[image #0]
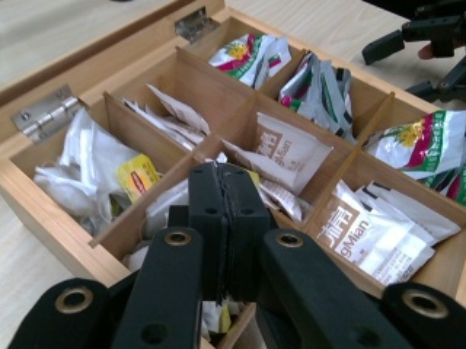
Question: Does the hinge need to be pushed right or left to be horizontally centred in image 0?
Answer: right

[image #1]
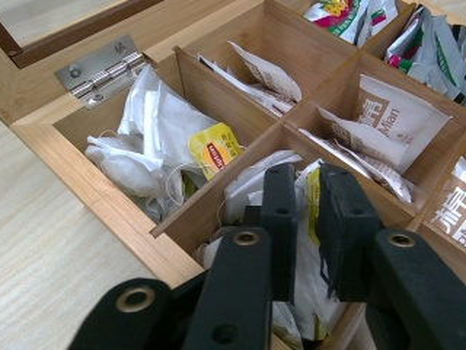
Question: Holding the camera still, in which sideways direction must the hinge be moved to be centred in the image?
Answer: right

